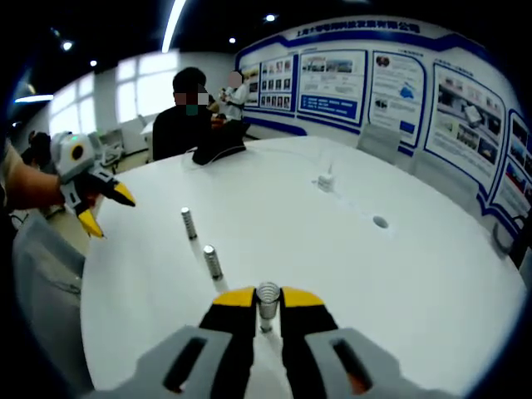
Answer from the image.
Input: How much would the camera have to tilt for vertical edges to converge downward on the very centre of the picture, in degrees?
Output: 58°.
